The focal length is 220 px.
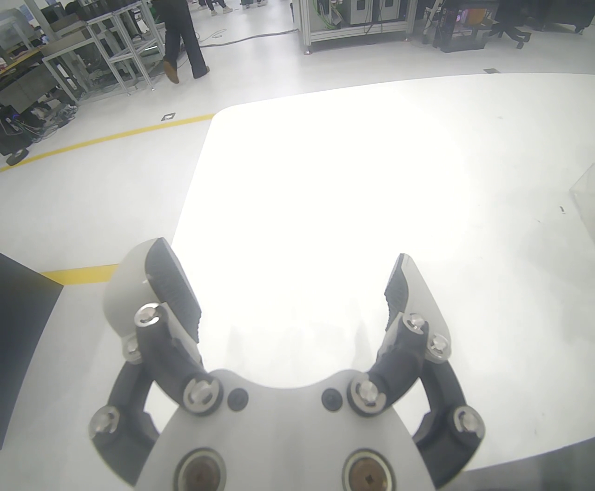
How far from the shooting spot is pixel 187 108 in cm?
226.0

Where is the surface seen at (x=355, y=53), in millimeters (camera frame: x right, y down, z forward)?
(742, -2164, 2394)

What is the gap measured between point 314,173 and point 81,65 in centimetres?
530.5

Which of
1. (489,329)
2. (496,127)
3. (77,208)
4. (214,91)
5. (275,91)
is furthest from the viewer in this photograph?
(214,91)

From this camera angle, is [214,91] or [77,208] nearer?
[77,208]

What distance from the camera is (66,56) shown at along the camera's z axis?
2.920 m

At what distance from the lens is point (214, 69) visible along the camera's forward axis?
9.216 feet

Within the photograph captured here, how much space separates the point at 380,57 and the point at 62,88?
450.7 cm

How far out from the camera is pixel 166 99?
2.495m

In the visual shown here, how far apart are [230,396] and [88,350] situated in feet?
4.748

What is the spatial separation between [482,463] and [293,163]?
37.2 centimetres

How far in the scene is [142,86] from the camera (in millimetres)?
2943

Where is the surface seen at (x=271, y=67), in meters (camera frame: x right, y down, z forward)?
(-0.214, -2.084, 2.515)

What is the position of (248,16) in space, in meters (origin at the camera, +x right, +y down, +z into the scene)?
(-0.820, -4.605, 4.180)

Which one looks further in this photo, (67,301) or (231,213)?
(67,301)

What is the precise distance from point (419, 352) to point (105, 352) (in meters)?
1.394

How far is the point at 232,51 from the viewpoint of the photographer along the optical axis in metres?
3.106

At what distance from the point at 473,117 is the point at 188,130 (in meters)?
2.226

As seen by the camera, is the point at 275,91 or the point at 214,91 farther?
the point at 214,91

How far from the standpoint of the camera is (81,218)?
5.177 ft

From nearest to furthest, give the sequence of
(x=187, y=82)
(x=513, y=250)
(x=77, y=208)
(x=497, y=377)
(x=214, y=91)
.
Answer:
(x=497, y=377), (x=513, y=250), (x=77, y=208), (x=214, y=91), (x=187, y=82)

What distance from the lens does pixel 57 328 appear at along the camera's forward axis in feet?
3.664

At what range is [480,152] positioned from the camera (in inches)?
12.14
